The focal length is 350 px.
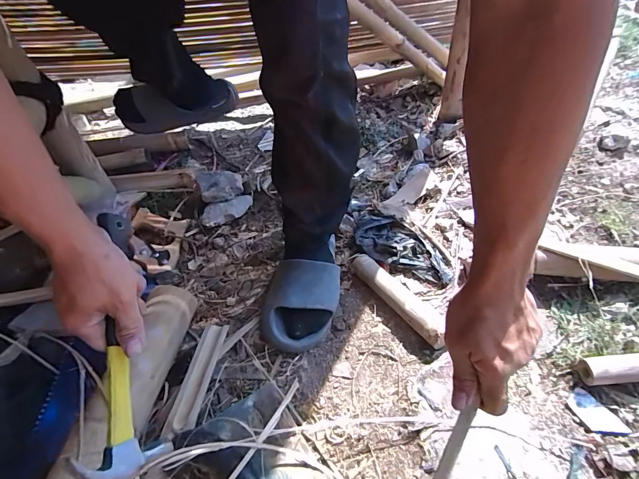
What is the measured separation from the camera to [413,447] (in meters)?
0.46

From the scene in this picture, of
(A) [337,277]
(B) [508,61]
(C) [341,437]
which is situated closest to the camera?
(B) [508,61]

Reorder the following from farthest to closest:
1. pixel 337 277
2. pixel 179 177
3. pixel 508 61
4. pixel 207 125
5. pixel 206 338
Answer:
pixel 207 125 → pixel 179 177 → pixel 337 277 → pixel 206 338 → pixel 508 61

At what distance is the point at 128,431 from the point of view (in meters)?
0.36

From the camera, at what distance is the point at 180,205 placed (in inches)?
34.45

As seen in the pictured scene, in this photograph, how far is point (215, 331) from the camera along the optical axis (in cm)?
57.6

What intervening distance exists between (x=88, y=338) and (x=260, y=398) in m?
0.23

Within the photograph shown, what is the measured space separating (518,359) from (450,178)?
589 millimetres

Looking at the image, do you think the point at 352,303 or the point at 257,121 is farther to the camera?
the point at 257,121

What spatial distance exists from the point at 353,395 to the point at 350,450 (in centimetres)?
7.5

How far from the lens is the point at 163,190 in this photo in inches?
35.55

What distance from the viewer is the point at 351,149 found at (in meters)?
0.51

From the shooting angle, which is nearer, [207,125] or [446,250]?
[446,250]

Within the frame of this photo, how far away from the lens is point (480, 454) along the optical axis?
43.3 centimetres

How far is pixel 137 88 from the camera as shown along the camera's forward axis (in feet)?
3.07

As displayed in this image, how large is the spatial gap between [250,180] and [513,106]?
714 millimetres

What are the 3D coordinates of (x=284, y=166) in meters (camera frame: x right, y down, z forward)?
(-0.050, -0.110, 0.541)

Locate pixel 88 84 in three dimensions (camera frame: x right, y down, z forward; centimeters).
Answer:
(-85.2, -57.8, 141.1)

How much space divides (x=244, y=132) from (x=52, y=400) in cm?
78.2

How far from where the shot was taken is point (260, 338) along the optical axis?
0.59 metres

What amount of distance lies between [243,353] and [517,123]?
1.719ft

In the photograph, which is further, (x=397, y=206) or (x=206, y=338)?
(x=397, y=206)

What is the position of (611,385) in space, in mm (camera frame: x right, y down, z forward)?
(426, 214, 470)
